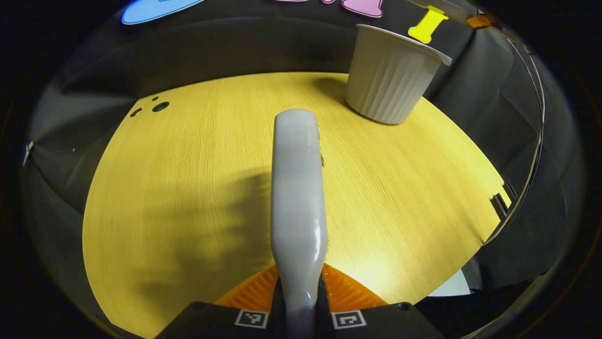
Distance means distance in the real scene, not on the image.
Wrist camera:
dist the spot at x=276, y=248 to the spot at x=420, y=245 = 24.9 centimeters
viewer distance to the spot at x=420, y=245 = 22.4 centimeters
closer to camera (the spot at x=314, y=96 vs the spot at x=250, y=252) = the spot at x=250, y=252
the spot at x=354, y=303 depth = 7.6 centimeters
distance from camera to the spot at x=276, y=248 = 9.6 centimeters
est. distance the spot at x=354, y=303 to the spot at x=372, y=277 = 14.9 centimeters
the spot at x=372, y=277 depth (from camera) = 19.0 centimeters
dist the spot at x=314, y=96 to the spot at x=250, y=252 = 43.2 centimeters
